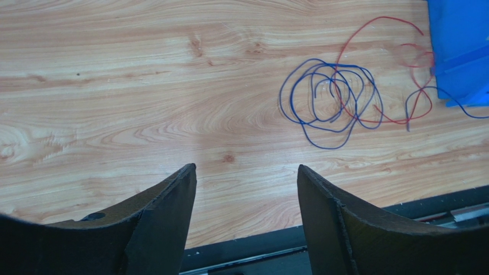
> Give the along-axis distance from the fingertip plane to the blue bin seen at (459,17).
I'd say 0.309 m.
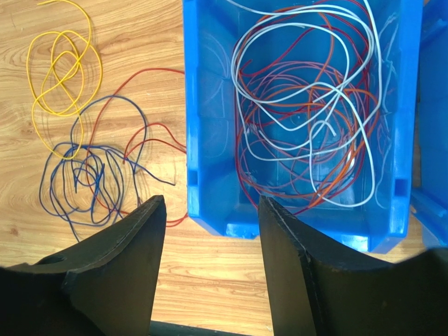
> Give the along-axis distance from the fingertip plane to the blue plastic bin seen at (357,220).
I'd say 0.055 m.
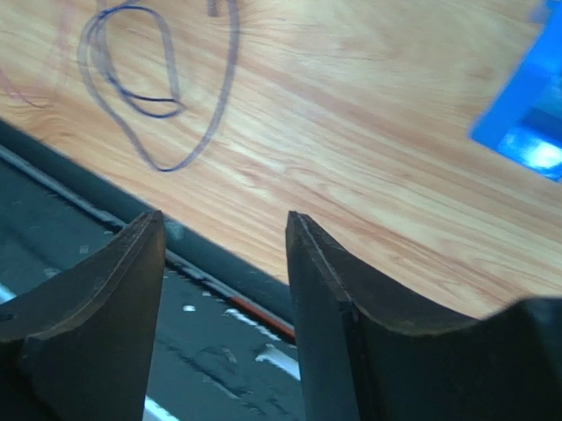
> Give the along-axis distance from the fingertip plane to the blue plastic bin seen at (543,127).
I'd say 0.067 m.
